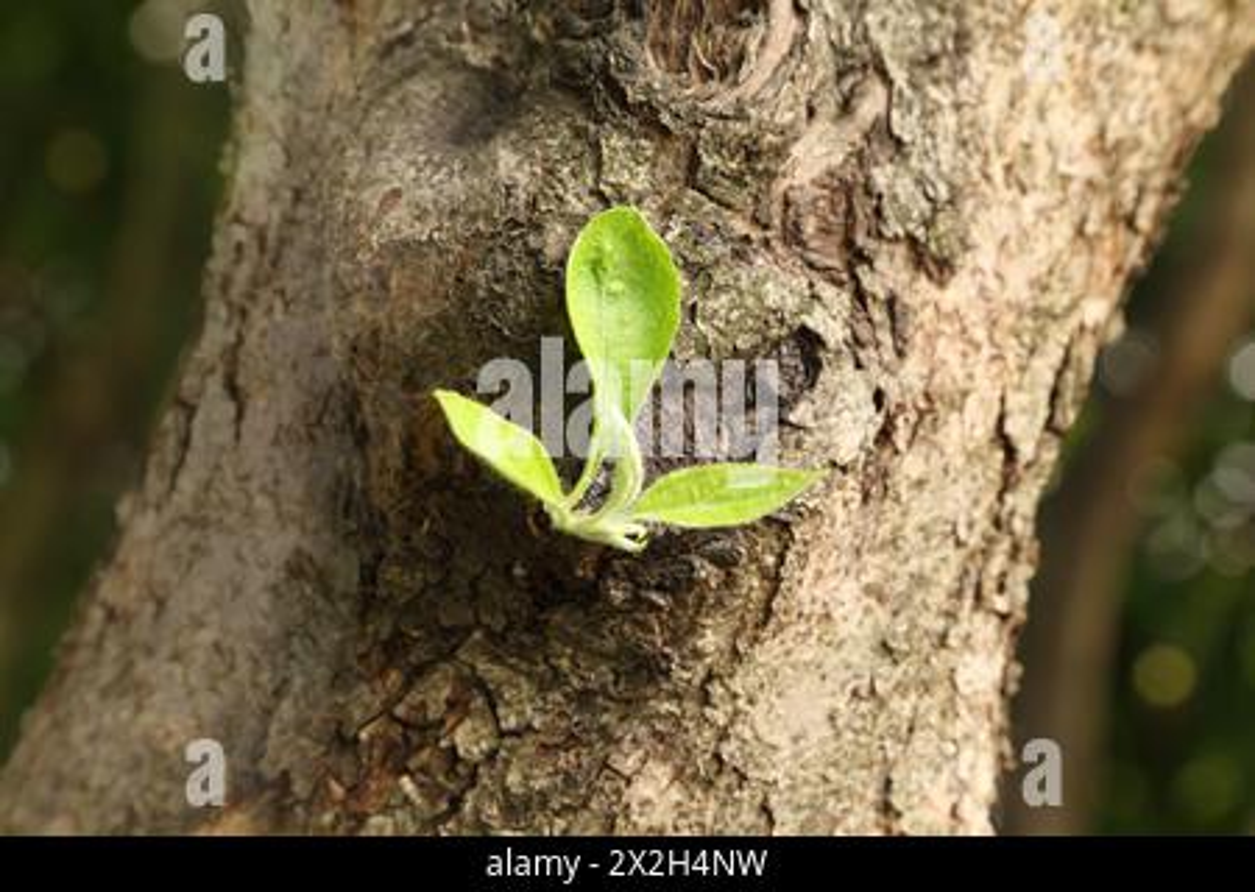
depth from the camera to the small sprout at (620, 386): approximately 447 mm
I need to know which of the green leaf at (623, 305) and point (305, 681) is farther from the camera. point (305, 681)
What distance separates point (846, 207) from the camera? approximately 485 mm
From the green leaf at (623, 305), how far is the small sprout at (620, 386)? approximately 14 mm
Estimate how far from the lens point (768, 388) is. approximately 465 mm
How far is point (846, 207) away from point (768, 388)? approximately 43 mm
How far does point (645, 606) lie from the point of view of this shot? approximately 473 mm
